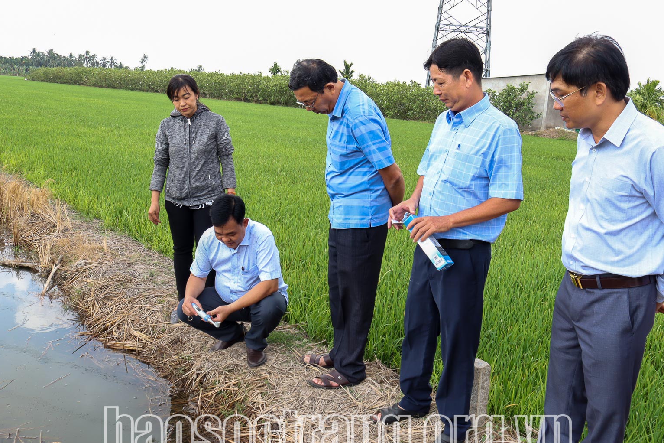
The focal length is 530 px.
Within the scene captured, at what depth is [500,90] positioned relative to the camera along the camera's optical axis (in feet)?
75.2

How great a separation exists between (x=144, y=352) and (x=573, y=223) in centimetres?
261

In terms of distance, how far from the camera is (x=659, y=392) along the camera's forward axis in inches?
89.8

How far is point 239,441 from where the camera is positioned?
2.49 m

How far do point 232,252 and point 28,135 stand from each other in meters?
8.13

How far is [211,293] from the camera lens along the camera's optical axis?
2.91 metres

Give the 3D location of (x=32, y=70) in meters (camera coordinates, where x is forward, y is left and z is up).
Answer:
(53.10, 30.02, 15.14)

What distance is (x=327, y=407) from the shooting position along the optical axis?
8.03 feet

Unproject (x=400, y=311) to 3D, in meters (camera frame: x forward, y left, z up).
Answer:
(3.10, -0.40, -0.53)

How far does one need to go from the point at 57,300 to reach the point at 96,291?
0.44 meters

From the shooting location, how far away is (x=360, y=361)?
8.41 ft

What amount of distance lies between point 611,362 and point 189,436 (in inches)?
76.2

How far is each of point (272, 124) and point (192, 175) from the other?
13.1 m

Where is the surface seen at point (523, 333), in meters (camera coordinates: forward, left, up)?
(2.81, -1.02, -0.60)

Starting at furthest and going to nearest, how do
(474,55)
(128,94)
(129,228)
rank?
1. (128,94)
2. (129,228)
3. (474,55)

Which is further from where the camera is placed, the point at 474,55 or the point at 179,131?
the point at 179,131

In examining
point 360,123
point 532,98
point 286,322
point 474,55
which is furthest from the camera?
point 532,98

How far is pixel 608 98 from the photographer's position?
1512 mm

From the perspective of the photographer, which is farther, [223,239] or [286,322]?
[286,322]

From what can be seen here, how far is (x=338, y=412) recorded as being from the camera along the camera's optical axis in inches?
95.3

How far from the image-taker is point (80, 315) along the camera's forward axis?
377 cm

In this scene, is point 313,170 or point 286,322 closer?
point 286,322

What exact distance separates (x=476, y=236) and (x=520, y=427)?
954mm
